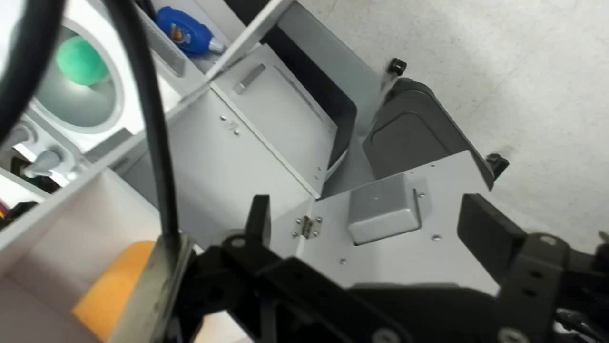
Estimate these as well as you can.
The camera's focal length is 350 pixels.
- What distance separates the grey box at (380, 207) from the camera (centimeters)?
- Around 42.2 centimeters
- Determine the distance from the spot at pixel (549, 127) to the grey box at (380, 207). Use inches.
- Around 45.7 inches
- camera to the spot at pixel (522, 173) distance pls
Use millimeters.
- Around 1372 millimeters
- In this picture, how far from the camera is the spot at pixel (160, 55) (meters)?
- Around 0.447 meters
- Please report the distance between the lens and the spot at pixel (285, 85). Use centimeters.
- Around 70.8 centimeters
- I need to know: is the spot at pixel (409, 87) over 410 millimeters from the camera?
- Yes
